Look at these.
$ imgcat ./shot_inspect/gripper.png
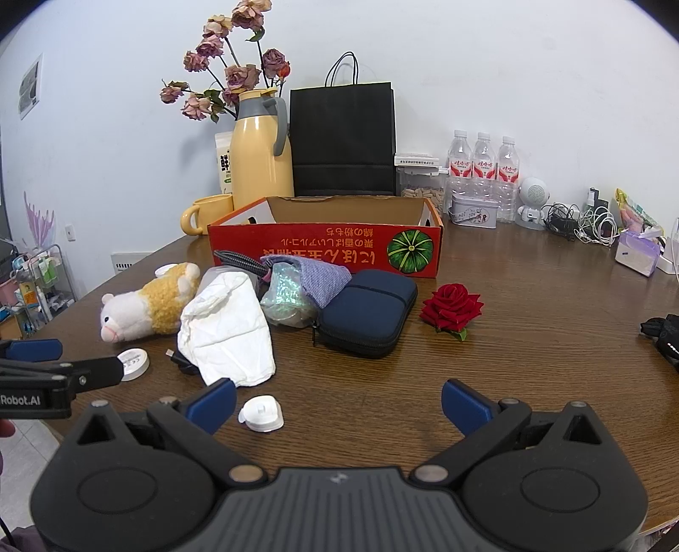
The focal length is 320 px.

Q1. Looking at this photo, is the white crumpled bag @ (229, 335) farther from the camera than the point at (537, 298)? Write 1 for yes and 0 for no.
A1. 0

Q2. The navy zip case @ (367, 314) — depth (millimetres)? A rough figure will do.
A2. 268 mm

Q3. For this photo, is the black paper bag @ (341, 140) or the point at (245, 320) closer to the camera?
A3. The point at (245, 320)

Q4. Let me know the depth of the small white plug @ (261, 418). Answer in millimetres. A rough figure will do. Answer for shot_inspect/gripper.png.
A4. 198 mm

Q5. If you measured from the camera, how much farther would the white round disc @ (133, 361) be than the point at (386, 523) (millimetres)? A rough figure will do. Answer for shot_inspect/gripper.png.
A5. 204 mm

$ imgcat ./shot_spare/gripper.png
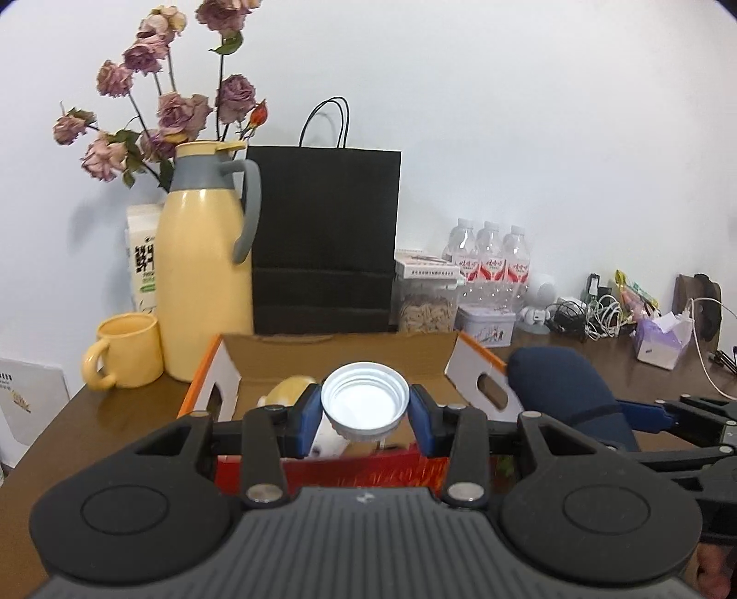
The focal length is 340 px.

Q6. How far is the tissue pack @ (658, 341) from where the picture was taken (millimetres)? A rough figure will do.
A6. 523 mm

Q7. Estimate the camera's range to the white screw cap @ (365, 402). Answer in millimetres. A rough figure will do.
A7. 144 mm

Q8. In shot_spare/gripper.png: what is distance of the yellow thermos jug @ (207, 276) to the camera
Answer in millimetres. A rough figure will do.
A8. 383 mm

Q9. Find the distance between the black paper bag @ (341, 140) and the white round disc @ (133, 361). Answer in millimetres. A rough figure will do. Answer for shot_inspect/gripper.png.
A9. 634 mm

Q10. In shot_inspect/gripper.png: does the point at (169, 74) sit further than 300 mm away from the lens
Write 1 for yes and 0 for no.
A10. 1

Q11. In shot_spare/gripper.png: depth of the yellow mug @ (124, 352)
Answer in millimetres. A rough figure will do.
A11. 357 mm

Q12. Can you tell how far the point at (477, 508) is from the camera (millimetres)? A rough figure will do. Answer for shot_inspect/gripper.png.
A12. 44 mm

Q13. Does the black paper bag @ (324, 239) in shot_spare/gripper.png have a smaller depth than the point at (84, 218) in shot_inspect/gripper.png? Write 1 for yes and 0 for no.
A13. 1

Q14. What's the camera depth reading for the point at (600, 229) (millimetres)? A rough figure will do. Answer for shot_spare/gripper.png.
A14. 726 mm

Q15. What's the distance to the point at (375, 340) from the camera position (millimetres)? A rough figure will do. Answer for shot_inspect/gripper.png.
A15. 249 mm

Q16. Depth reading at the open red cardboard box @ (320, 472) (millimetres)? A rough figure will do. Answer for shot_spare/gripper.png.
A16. 215 mm

